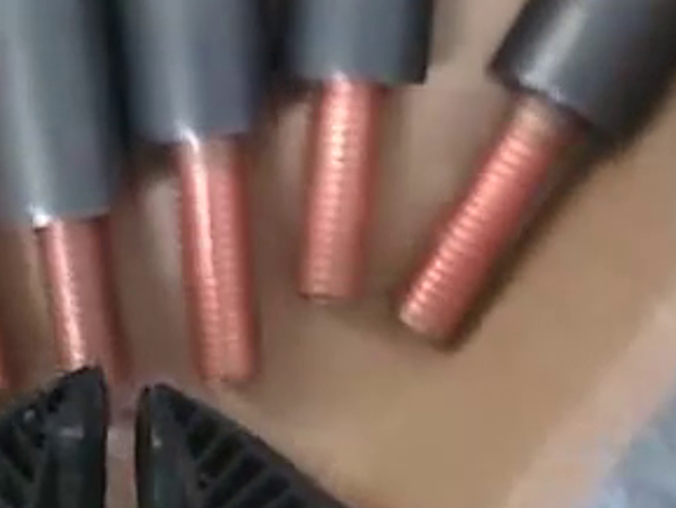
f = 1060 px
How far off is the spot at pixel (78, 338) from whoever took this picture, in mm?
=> It's roughly 143 millimeters from the lens.
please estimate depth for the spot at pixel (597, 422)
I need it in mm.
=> 125 millimeters, roughly.
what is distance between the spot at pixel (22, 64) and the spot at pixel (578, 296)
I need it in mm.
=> Just about 76 millimeters.
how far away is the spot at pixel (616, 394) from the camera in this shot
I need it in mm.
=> 125 millimeters from the camera.
